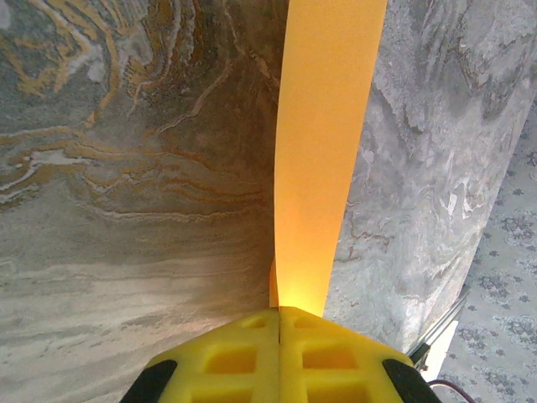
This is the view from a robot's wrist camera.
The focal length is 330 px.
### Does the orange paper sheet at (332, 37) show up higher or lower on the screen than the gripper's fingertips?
Higher

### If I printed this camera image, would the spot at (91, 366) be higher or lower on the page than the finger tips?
Lower

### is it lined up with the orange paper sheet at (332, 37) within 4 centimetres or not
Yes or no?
No

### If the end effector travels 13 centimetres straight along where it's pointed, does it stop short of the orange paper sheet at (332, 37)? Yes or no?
No

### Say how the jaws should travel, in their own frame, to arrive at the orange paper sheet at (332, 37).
2.0 centimetres to the right, 7.4 centimetres up and 6.5 centimetres forward

